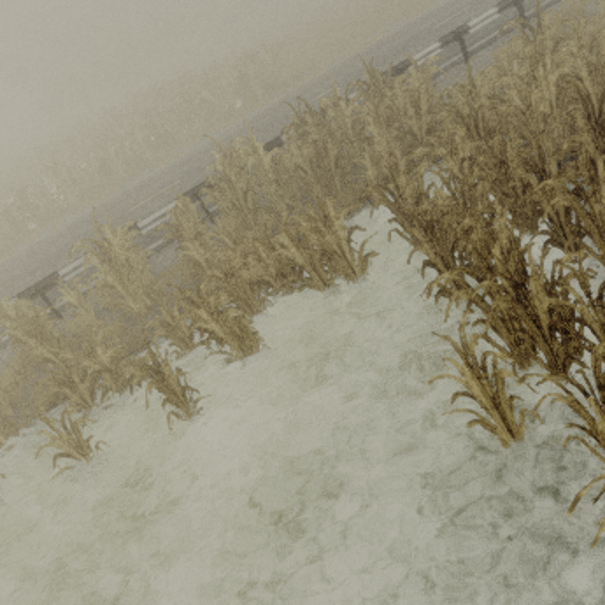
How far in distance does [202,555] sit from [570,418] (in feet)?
14.4

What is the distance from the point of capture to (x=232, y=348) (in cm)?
846

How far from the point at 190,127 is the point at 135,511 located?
1756 centimetres

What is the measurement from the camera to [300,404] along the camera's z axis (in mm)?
7987

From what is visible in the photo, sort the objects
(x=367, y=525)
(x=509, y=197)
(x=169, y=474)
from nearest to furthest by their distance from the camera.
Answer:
(x=367, y=525), (x=509, y=197), (x=169, y=474)

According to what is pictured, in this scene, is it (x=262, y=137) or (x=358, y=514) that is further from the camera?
(x=262, y=137)

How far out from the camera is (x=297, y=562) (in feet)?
19.9

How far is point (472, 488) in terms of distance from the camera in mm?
5664

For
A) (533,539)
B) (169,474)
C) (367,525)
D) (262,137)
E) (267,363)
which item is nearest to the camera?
(533,539)

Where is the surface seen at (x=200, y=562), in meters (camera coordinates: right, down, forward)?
(-1.19, 3.00, 6.69)

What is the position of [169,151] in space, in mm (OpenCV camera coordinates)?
(-5290, -6022, 21850)

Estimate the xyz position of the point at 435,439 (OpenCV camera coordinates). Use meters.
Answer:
(1.48, 1.50, 6.35)

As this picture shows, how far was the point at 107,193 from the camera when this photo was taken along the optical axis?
20682mm

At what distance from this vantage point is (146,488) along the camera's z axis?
8104mm

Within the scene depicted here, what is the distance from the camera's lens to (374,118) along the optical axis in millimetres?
10792

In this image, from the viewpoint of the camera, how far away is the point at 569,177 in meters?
5.97

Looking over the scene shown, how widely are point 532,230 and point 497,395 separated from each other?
11.8 feet

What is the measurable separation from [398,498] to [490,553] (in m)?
1.12

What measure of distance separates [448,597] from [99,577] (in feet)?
14.6

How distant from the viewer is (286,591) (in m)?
5.87

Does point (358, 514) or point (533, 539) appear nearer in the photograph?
point (533, 539)

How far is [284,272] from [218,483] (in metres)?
3.65

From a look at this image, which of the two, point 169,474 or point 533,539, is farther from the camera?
point 169,474
